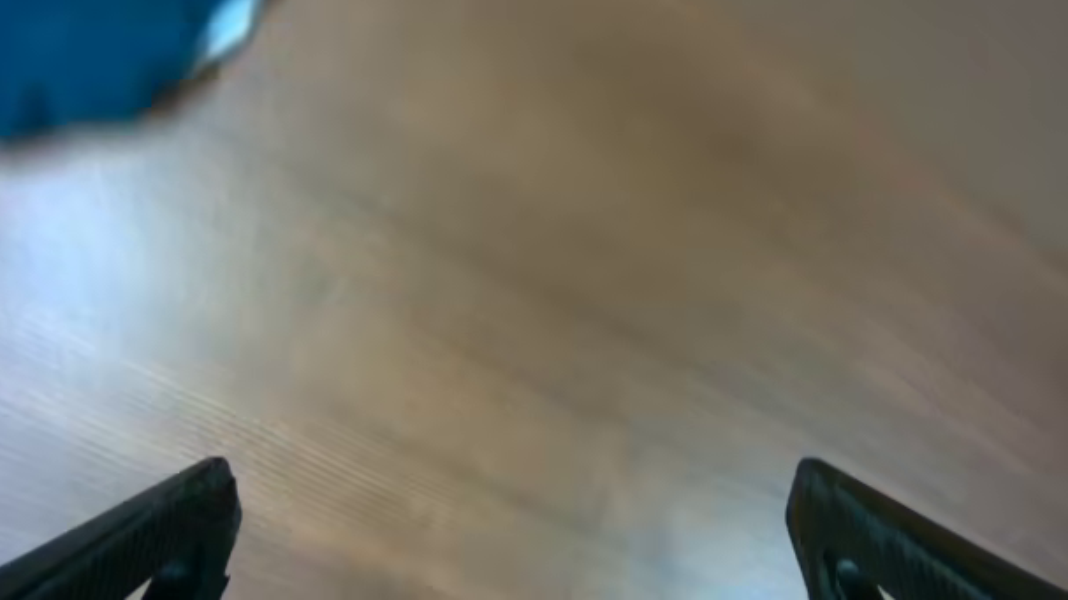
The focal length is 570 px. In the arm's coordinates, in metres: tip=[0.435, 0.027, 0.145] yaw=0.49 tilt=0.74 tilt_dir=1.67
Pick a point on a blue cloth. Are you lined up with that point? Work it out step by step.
Blue cloth: pixel (85, 37)
Spot straight below the gripper: (391, 437)
Error right in the picture ≈ -0.124 m
Error up in the picture ≈ 0.146 m
Picture right, in the arm's axes = (cos(yaw), sin(yaw)) = (cos(0.49), sin(0.49)) = (0.882, 0.471)
Picture up, in the arm's axes = (-sin(yaw), cos(yaw)) = (-0.471, 0.882)
Move = error right * picture right + error up * picture up = -0.124 * (0.882, 0.471) + 0.146 * (-0.471, 0.882) = (-0.178, 0.070) m
Goal = tip + move = (0.435, 0.027) + (-0.178, 0.070) = (0.257, 0.097) m
Length of the move = sqrt((-0.178)^2 + 0.070^2) = 0.191 m
Lined up (within 0.02 m)? 0.191 >= 0.02, so no
